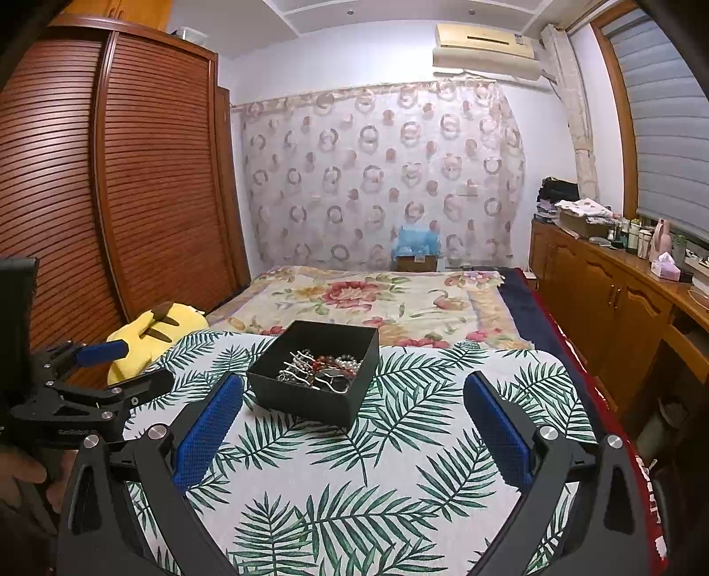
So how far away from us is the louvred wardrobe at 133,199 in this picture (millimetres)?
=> approximately 721 millimetres
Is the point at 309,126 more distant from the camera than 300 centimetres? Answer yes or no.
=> no
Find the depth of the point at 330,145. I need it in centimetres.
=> approximately 192.2 centimetres
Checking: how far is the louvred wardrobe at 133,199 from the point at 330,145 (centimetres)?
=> approximately 160.3 centimetres
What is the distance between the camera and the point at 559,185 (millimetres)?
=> approximately 1474 millimetres
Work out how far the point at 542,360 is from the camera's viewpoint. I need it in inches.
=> approximately 12.9 inches
